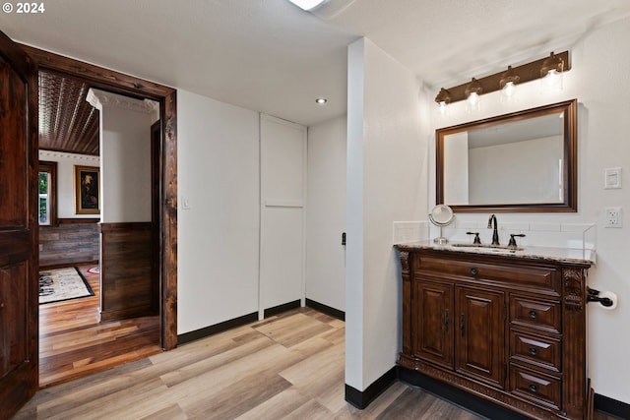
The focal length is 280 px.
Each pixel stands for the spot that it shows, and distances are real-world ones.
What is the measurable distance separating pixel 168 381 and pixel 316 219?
81.1 inches

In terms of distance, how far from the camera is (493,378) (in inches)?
63.6

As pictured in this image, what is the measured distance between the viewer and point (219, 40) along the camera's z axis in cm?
177

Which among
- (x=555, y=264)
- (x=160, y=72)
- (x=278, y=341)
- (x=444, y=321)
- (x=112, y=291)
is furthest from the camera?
(x=112, y=291)

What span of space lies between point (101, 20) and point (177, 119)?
37.0 inches

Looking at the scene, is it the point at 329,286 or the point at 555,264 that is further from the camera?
the point at 329,286

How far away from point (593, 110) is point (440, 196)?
3.30ft

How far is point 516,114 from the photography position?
77.1 inches

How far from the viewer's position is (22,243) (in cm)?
170

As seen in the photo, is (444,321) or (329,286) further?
(329,286)

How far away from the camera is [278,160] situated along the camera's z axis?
3.25 meters

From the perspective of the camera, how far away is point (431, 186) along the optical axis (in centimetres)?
237

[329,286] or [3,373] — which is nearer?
[3,373]

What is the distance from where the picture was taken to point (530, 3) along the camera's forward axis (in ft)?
4.73

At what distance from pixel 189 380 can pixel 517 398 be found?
2.03 meters

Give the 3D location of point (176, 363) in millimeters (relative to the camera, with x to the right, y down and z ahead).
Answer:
(-1078, 1197, 2217)

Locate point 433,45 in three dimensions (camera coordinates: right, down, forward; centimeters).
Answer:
(75, -104, 181)

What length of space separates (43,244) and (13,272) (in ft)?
17.3

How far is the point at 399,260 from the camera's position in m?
2.04

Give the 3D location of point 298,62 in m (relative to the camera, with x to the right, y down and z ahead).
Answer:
(-0.11, -1.04, 2.01)

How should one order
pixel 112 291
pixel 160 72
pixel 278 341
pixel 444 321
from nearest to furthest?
pixel 444 321 → pixel 160 72 → pixel 278 341 → pixel 112 291

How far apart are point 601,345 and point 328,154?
2630mm

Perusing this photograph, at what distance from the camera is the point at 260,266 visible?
310 centimetres
